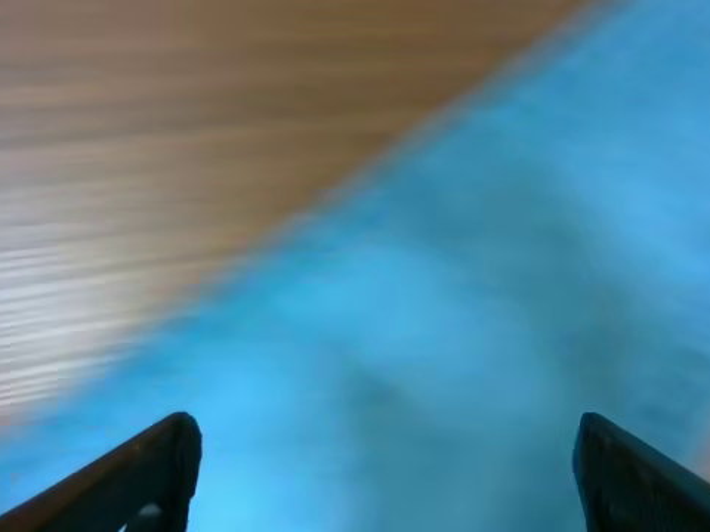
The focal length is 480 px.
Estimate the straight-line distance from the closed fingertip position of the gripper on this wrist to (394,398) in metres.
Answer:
0.089

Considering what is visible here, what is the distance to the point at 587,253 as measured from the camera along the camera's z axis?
19.7 centimetres

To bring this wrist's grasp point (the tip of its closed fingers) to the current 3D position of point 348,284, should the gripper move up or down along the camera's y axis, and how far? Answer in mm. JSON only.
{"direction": "up", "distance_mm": 27}

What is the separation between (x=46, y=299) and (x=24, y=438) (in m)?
0.046

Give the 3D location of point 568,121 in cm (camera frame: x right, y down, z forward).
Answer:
(9.2, -6.2, 19.9)

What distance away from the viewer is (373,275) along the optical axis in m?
0.184

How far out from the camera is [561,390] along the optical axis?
19.2cm

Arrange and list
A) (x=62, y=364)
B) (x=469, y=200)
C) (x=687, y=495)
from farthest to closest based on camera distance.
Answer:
(x=469, y=200), (x=62, y=364), (x=687, y=495)

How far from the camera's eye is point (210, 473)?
17.1cm

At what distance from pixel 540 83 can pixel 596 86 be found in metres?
0.027

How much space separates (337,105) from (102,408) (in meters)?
0.137

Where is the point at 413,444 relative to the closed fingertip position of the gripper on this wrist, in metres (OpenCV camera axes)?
(0.016, 0.034, 0.087)

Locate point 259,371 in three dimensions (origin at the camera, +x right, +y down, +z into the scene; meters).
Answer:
(-0.034, 0.038, 0.176)

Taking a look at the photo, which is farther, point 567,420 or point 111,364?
point 567,420

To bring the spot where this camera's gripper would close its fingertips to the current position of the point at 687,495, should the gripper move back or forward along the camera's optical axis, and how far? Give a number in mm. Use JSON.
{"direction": "back", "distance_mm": 36}

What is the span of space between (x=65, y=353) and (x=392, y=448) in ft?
0.390

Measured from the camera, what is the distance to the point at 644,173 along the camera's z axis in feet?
0.667

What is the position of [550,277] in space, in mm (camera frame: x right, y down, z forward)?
(82, 5, 194)

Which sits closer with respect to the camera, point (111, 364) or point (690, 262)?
point (111, 364)

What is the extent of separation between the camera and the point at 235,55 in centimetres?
18.2

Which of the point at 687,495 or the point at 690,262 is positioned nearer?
the point at 687,495

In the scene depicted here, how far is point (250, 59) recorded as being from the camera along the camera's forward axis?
0.182 metres

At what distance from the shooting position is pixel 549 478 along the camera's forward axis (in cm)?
18.9

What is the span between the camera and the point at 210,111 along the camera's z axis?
0.179 metres

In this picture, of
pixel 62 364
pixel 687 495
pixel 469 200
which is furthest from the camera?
pixel 469 200

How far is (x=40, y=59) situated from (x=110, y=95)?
2.5cm

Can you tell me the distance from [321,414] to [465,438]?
5.7cm
